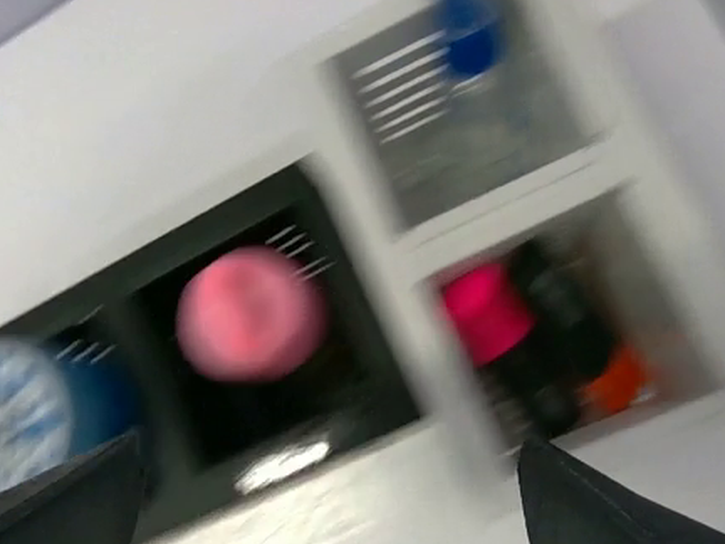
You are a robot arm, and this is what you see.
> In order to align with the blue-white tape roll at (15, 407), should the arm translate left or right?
left
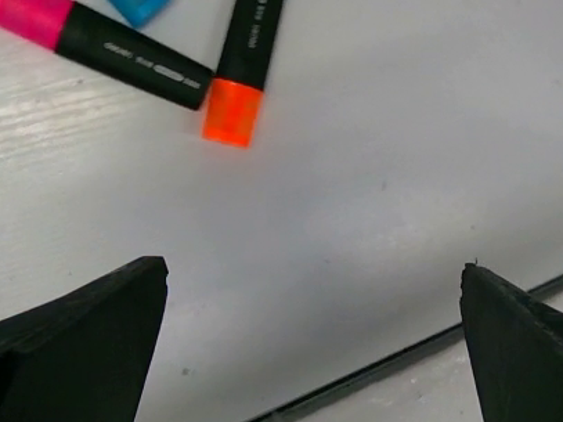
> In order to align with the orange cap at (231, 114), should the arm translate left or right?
left
